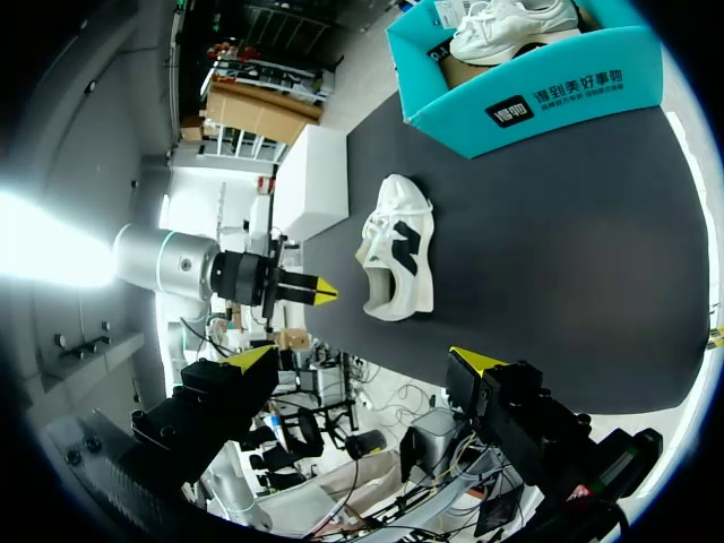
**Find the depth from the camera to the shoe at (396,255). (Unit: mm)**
Its depth is about 408mm.

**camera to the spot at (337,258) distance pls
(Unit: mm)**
It's roughly 748mm from the lens.

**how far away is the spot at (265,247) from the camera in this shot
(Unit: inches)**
The spot at (265,247) sits about 70.6in away.

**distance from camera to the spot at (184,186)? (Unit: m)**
Depth: 3.673m.

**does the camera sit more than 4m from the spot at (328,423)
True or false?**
false

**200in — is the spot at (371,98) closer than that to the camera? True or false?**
true

